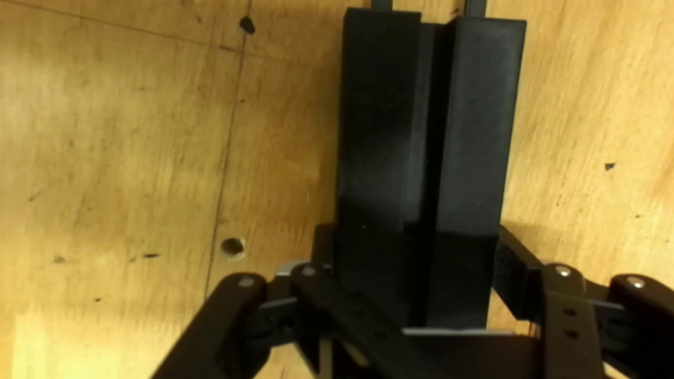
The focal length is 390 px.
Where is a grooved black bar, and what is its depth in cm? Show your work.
Pixel: (380, 50)
Opposite edges: (338, 164), (407, 167)
Size in the image = √((407 − 338)² + (167 − 164)²) = 69 px
Real size ≈ 2.5 cm
Depth = focal length × real size / size in the image = 390 × 2.5 / 69 = 14.1 cm
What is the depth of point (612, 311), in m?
0.112
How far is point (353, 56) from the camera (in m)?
0.130
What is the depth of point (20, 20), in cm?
14.3
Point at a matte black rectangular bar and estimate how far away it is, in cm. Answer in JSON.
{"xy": [487, 38], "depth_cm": 13.2}
